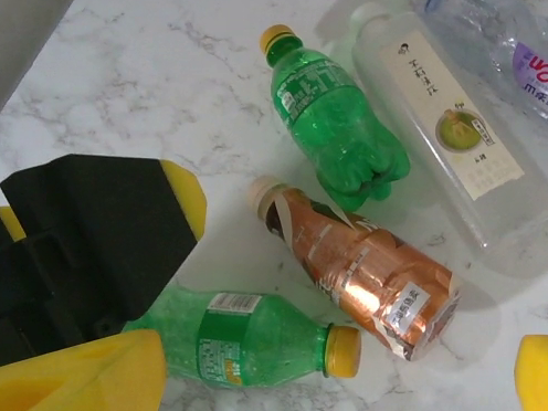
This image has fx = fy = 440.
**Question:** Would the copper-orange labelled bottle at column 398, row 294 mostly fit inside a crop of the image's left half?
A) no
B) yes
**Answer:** A) no

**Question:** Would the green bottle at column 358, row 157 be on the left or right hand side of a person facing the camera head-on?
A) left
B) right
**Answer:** A) left

